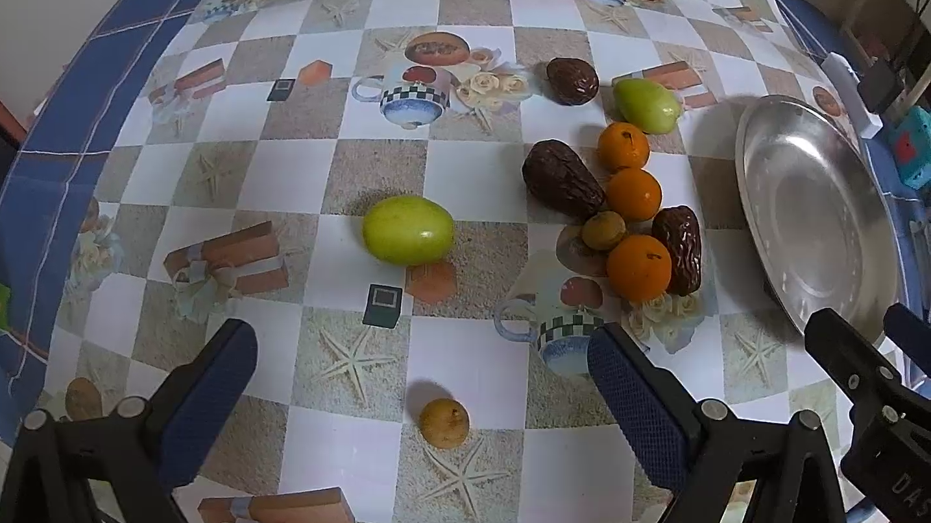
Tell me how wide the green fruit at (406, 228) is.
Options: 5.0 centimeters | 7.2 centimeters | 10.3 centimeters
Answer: 5.0 centimeters
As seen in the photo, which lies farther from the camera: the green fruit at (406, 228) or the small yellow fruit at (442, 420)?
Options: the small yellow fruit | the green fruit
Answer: the green fruit
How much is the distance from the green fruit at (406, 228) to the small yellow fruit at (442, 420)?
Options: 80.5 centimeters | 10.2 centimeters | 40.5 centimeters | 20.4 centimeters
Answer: 10.2 centimeters
